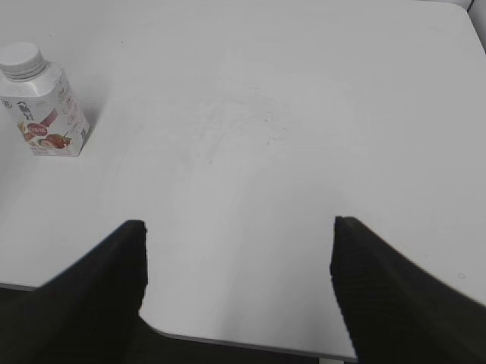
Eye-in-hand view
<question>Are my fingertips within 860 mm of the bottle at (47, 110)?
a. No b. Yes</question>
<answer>b</answer>
